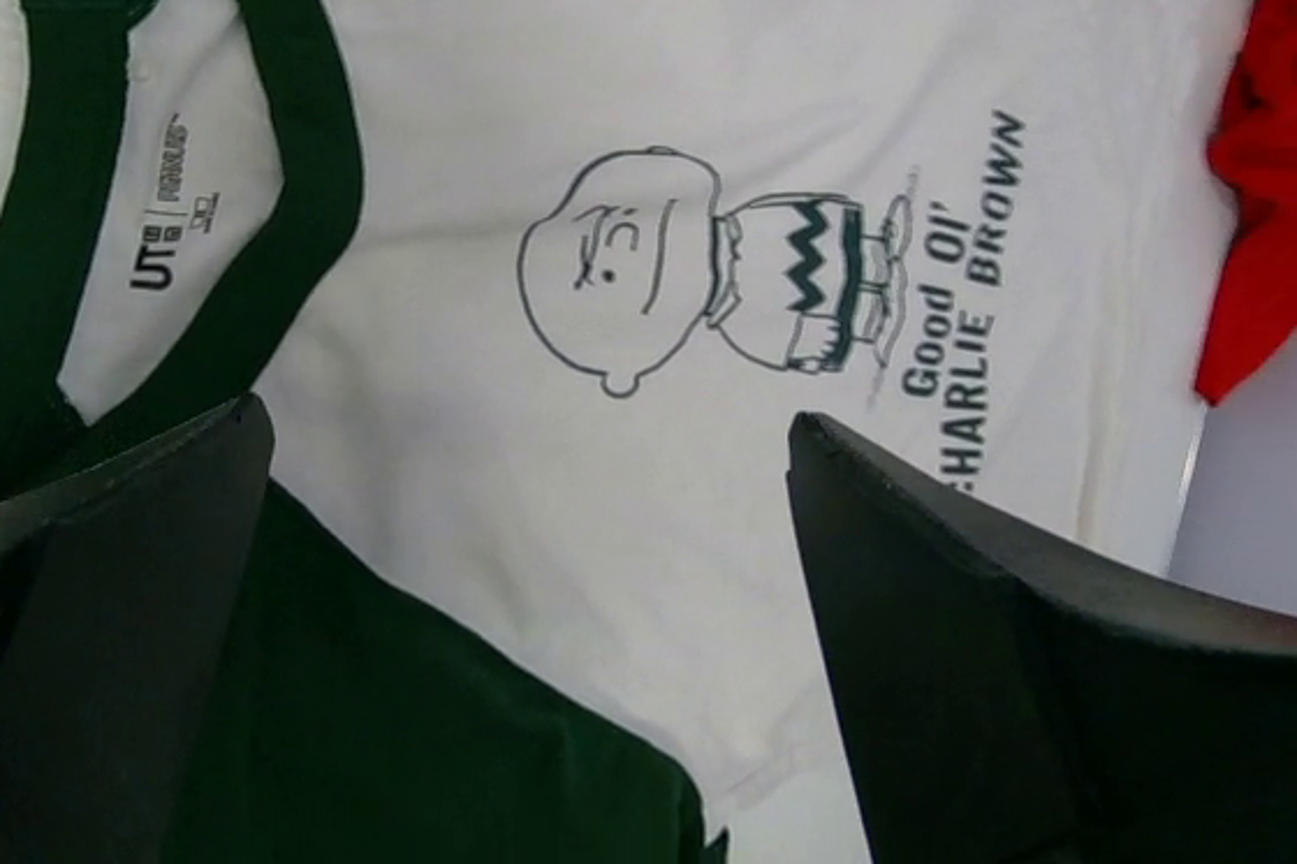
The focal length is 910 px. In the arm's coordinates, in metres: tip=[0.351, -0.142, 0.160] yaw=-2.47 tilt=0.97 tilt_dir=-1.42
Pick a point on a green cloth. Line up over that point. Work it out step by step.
Green cloth: at (371, 740)
Going straight down, the gripper lands at: (258, 340)
Offset right in the picture ≈ 0.033 m
Offset up in the picture ≈ -0.135 m
Picture right, in the arm's axes = (cos(yaw), sin(yaw)) = (cos(-2.47), sin(-2.47)) = (-0.783, -0.622)
Picture up, in the arm's axes = (-sin(yaw), cos(yaw)) = (0.622, -0.783)
Move = offset right × picture right + offset up × picture up = 0.033 × (-0.783, -0.622) + (-0.135) × (0.622, -0.783) = (-0.110, 0.085) m
Target = tip + move = (0.351, -0.142) + (-0.110, 0.085) = (0.241, -0.057) m
Distance to move = √((-0.110)² + 0.085²) = 0.139 m
Lined up before moving (within 0.02 m)? 0.139 ≥ 0.02, so no
